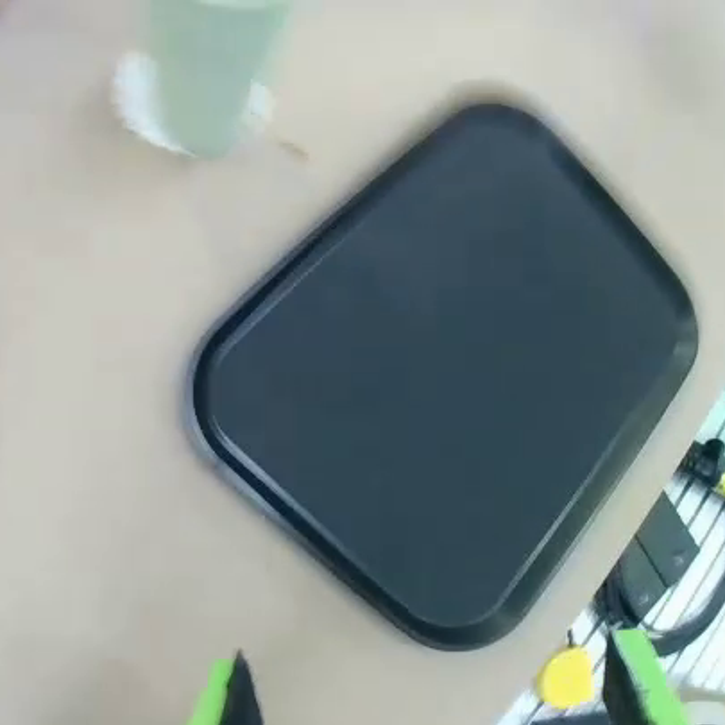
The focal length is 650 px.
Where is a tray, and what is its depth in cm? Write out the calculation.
Pixel: (446, 367)
Edge pixels: (315, 229), (595, 509)
Size in the image = √((595 - 315)² + (509 - 229)²) = 396 px
Actual size ≈ 26.0 cm
Distance = focal length · actual size / size in the image = 650 · 26.0 / 396 = 42.7 cm
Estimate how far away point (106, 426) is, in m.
0.333
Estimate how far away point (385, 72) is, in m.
0.411
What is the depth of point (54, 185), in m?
0.326
